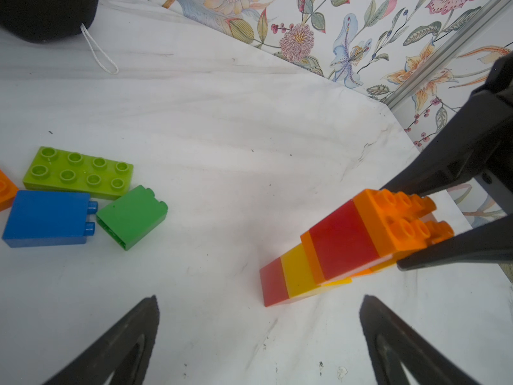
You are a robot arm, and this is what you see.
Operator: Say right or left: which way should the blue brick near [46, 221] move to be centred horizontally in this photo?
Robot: right
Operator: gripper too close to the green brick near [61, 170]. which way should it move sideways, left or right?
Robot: right
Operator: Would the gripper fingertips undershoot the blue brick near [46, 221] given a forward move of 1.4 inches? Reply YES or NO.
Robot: YES
